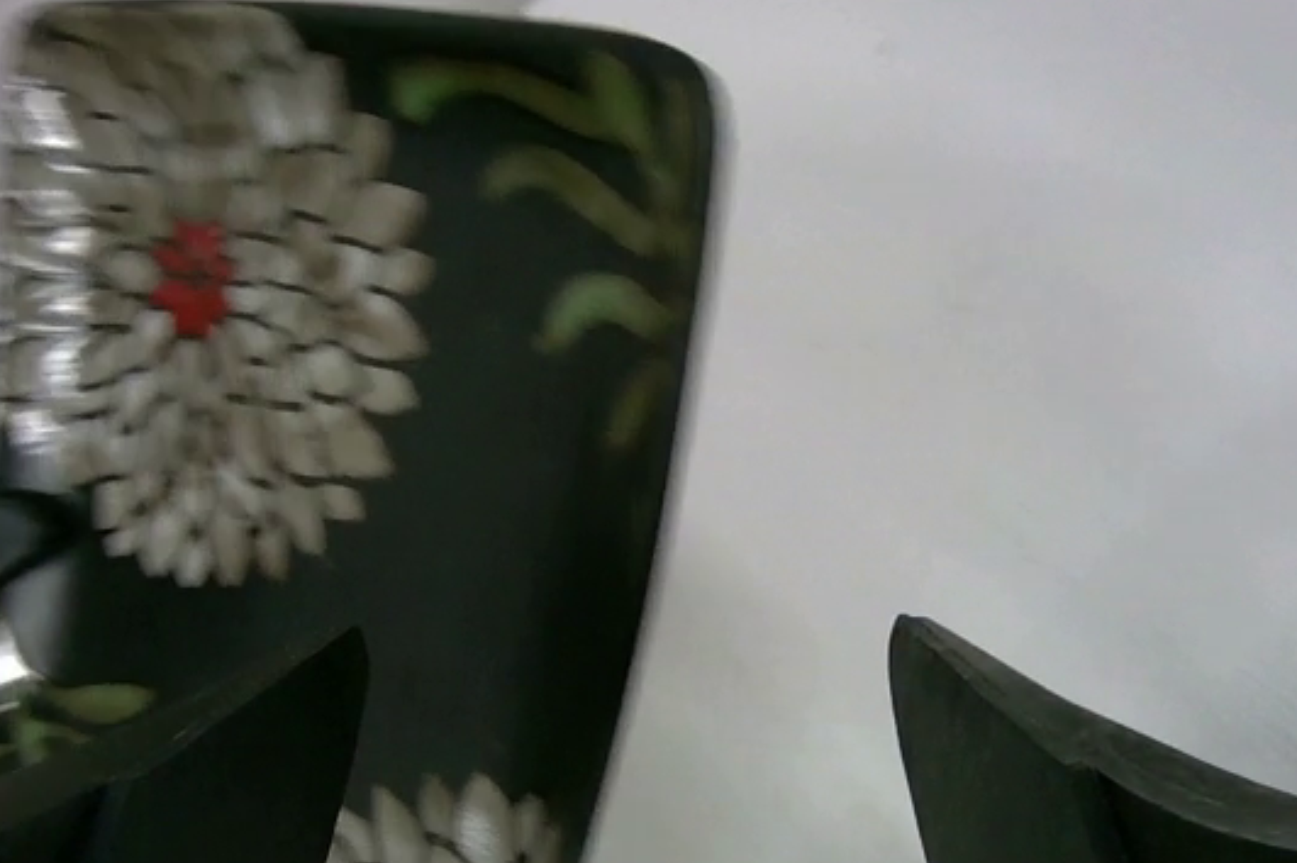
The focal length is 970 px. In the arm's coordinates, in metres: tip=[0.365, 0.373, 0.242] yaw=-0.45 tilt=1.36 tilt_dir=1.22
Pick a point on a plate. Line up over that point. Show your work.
Plate: at (315, 413)
Going straight down, the gripper lands at: (918, 826)
Error right in the picture ≈ -0.064 m
Error up in the picture ≈ 0.055 m
Picture right, in the arm's axes = (cos(yaw), sin(yaw)) = (cos(-0.45), sin(-0.45)) = (0.900, -0.435)
Picture up, in the arm's axes = (-sin(yaw), cos(yaw)) = (0.435, 0.900)
Move = error right * picture right + error up * picture up = -0.064 * (0.900, -0.435) + 0.055 * (0.435, 0.900) = (-0.034, 0.077) m
New position = tip + move = (0.365, 0.373) + (-0.034, 0.077) = (0.331, 0.450) m
Length of the move = sqrt((-0.034)^2 + 0.077^2) = 0.084 m
Lined up already (within 0.02 m)? 0.084 >= 0.02, so no
